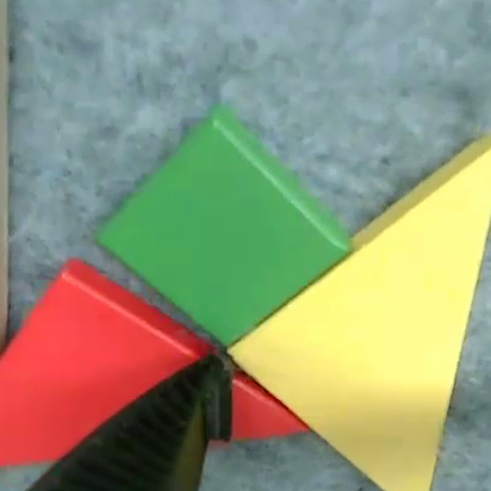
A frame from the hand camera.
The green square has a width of 3.5 cm.
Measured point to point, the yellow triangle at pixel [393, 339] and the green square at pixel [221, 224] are 4.2 cm apart.
